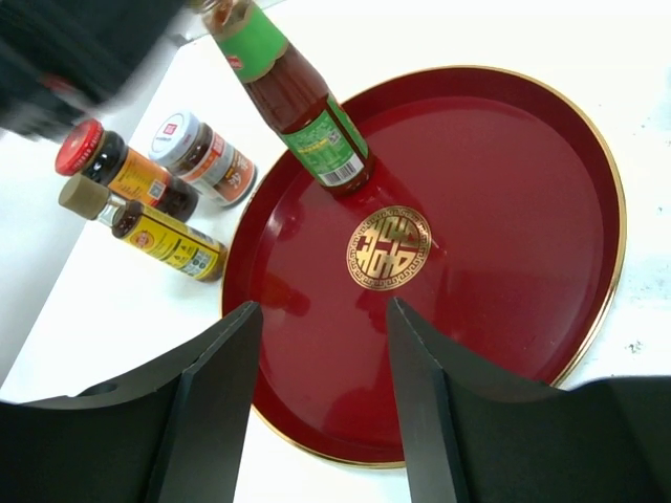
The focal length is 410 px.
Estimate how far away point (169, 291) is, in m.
0.45
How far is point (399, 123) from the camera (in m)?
0.36
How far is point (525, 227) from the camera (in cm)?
26.1
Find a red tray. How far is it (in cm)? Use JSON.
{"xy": [495, 182], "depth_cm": 28.6}
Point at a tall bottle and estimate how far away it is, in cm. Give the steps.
Location: (289, 93)
Edge pixels: (256, 106), (314, 67)
Span in the image = √((314 - 256)² + (106 - 67)²) = 70 px
Real span ≈ 5.0 cm
Depth = focal length · real span / span in the image = 410 · 5.0 / 70 = 29.3 cm
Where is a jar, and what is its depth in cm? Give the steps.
Location: (187, 147)
Edge pixels: (187, 183), (220, 136)
Span in the image = √((220 - 187)² + (183 - 136)²) = 57 px
Real span ≈ 5.7 cm
Depth = focal length · real span / span in the image = 410 · 5.7 / 57 = 41.0 cm
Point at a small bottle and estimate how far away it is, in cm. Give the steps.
Location: (154, 233)
Edge pixels: (134, 246), (154, 209)
Span in the image = √((154 - 134)² + (246 - 209)²) = 42 px
Real span ≈ 3.6 cm
Depth = focal length · real span / span in the image = 410 · 3.6 / 42 = 35.1 cm
